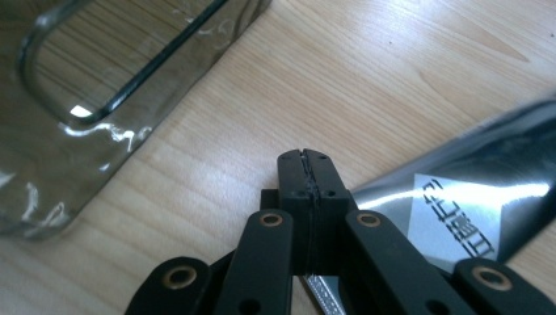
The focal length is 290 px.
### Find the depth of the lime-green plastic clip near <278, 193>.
This photo doesn't show any lime-green plastic clip.

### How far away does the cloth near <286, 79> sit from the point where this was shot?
This photo doesn't show any cloth.

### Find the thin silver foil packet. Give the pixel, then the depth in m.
<460, 197>, 0.099 m

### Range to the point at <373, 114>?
0.135 m or so.

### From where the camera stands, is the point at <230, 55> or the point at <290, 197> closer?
The point at <290, 197> sits closer.

